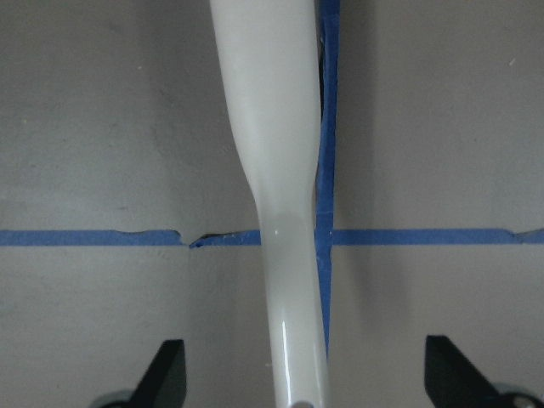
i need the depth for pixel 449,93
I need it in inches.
8.0

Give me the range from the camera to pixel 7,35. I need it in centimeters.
19.7

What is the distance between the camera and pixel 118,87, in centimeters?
20.4

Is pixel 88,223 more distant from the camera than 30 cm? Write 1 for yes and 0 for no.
0

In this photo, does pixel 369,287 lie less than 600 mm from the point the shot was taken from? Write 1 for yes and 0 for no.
1

